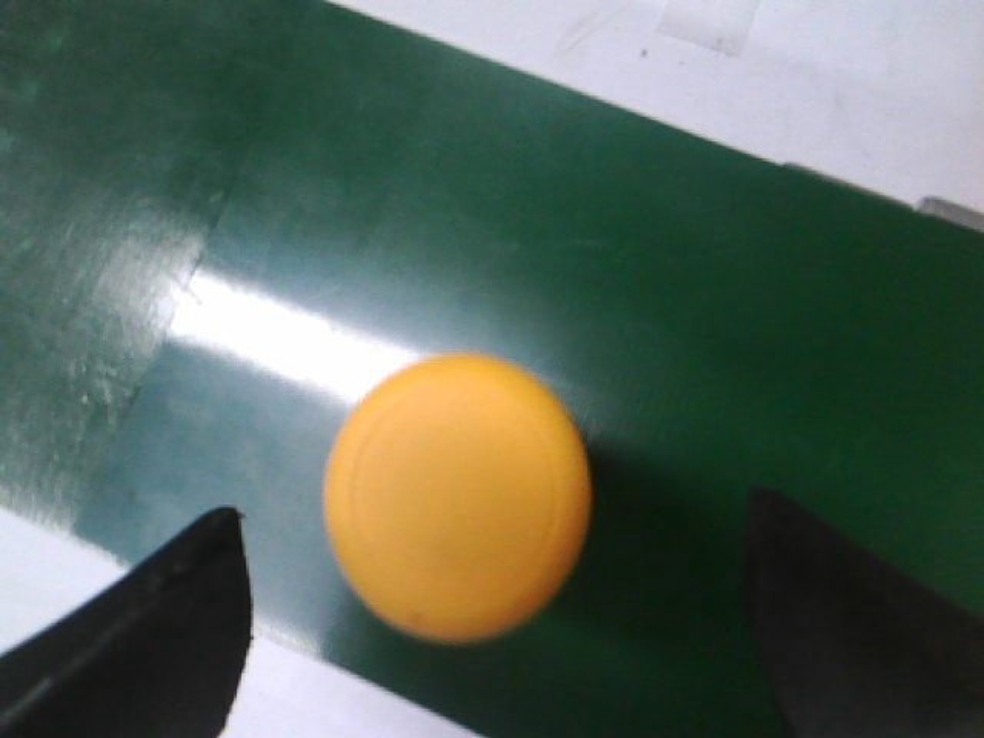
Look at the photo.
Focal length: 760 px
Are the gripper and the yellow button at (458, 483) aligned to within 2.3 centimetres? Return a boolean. True
